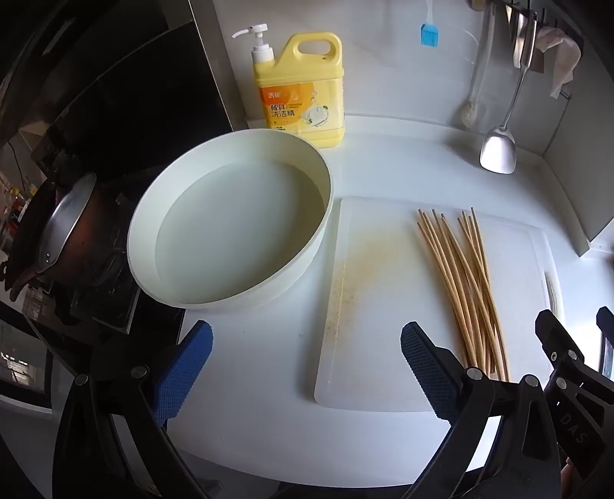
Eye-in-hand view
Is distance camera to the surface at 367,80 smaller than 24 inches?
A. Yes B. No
A. Yes
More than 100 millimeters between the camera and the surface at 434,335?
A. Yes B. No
A. Yes
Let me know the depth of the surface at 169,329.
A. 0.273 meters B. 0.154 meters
A. 0.273 meters
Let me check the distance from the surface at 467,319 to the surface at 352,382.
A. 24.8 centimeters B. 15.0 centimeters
B. 15.0 centimeters
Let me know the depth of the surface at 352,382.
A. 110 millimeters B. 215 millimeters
B. 215 millimeters
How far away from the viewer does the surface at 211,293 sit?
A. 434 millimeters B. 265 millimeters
B. 265 millimeters
